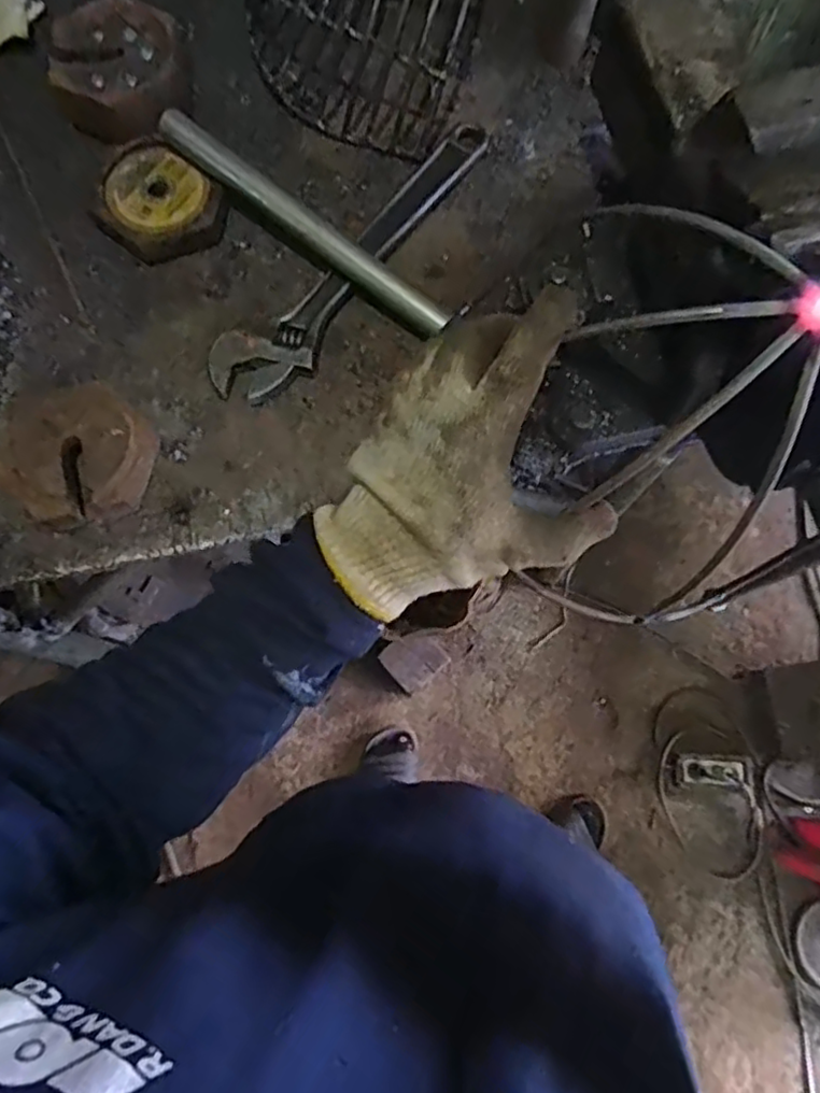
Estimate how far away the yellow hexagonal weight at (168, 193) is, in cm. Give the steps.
Edges: (110, 162), (216, 244)
True size across the line of sight ~ 10.6 cm
Apparent size = sqrt((216 - 110)**2 + (244 - 162)**2) = 134 px
Focal length ~ 680 px
Depth = focal length * true size / apparent size = 680 * 10.6 / 134 = 53.8 cm
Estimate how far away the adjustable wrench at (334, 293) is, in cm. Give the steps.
Edges: (212, 387), (487, 144)
True size across the line of sight ~ 28.4 cm
Apparent size = sqrt((487 - 212)**2 + (387 - 144)**2) = 367 px
Depth = focal length * true size / apparent size = 680 * 28.4 / 367 = 52.6 cm
